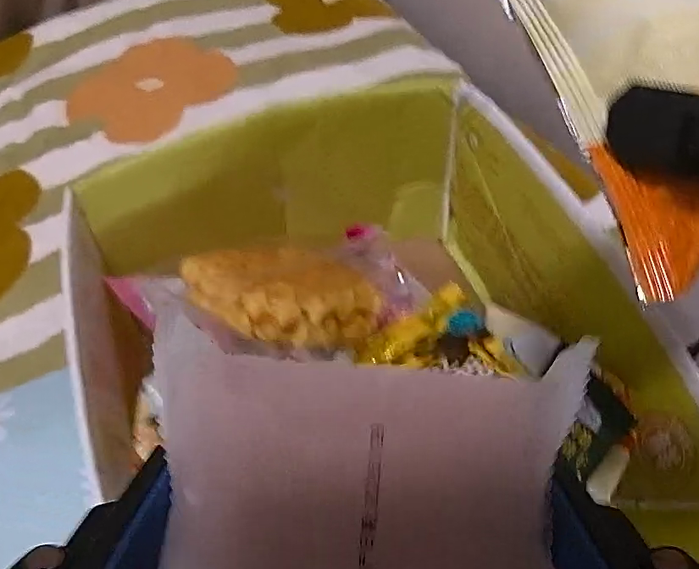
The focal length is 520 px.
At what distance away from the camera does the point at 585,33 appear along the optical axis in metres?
0.112

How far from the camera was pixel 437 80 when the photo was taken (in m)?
0.316

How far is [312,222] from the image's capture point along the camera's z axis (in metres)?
0.359

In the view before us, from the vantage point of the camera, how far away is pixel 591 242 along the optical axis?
25.0cm

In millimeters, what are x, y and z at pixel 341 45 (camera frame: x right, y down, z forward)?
(-17, -430, 870)

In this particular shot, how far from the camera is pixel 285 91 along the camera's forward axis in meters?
0.794

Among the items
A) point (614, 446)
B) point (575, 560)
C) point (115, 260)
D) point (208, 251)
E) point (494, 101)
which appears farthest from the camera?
point (494, 101)

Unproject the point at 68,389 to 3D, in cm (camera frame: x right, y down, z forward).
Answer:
(-19.9, 7.1, 32.6)

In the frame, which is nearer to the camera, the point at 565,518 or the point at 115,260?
the point at 565,518

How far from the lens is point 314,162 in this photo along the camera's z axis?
0.327m

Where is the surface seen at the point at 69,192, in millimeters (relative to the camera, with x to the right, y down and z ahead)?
(-148, -50, 246)

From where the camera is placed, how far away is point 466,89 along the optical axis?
1.018ft

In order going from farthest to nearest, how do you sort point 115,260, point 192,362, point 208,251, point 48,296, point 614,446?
point 48,296, point 208,251, point 115,260, point 614,446, point 192,362

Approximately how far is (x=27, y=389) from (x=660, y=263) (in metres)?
0.391

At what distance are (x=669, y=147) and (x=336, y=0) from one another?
1047 millimetres

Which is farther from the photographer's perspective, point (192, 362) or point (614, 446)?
point (614, 446)

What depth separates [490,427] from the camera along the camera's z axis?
0.091 m

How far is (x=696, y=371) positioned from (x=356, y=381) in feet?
0.651

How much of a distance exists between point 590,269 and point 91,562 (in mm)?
258

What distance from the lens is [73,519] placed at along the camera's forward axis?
0.269 meters

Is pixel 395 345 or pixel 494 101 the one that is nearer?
pixel 395 345

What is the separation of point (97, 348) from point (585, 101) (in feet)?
0.710

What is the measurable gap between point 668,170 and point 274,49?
0.890m
